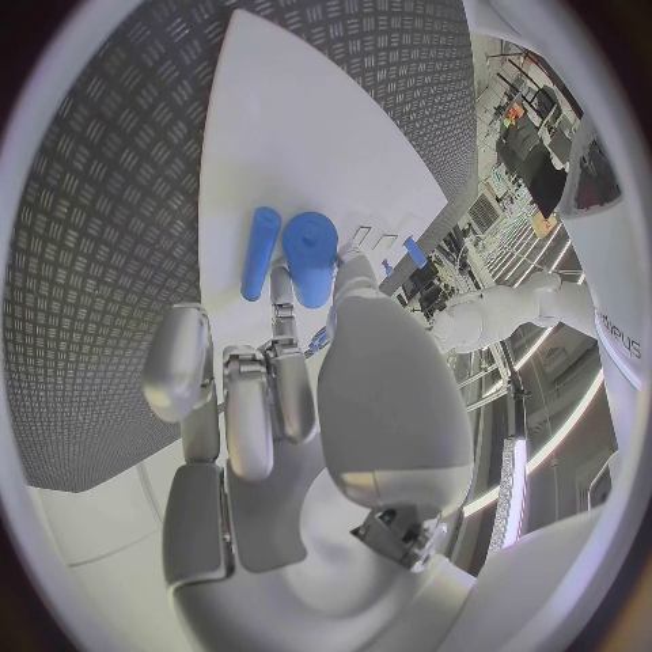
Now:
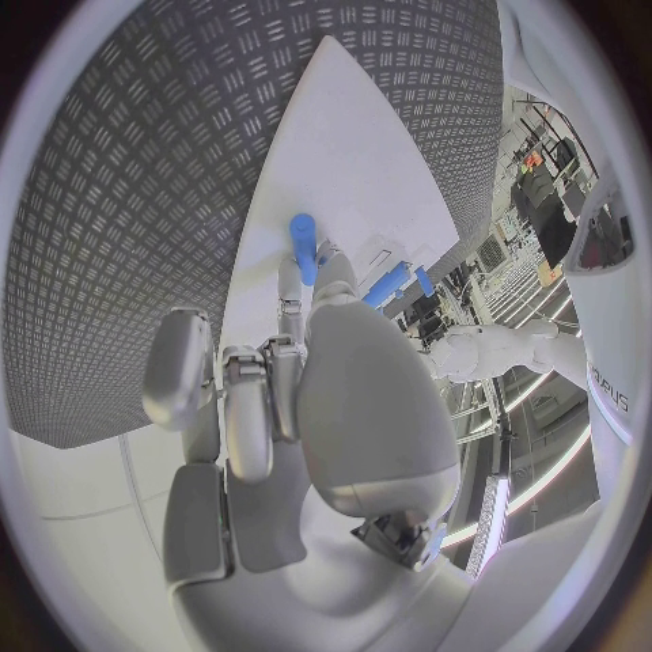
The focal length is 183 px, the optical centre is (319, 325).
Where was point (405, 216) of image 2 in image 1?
[382, 188]
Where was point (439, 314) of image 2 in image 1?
[438, 282]
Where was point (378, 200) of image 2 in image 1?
[347, 176]
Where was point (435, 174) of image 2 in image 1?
[411, 139]
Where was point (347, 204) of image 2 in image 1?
[313, 187]
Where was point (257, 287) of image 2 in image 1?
[235, 292]
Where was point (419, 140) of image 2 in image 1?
[382, 103]
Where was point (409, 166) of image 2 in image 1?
[376, 132]
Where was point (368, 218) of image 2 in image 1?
[341, 196]
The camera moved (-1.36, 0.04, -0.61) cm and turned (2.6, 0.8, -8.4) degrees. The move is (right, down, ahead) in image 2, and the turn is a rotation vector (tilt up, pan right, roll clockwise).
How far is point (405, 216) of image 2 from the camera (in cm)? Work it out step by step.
In image 1: (382, 188)
Lens distortion: too large to triangulate
Estimated depth ~ 14.8 cm
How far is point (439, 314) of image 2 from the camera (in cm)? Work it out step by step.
In image 1: (438, 282)
Lens distortion: too large to triangulate
Estimated depth ~ 166.4 cm
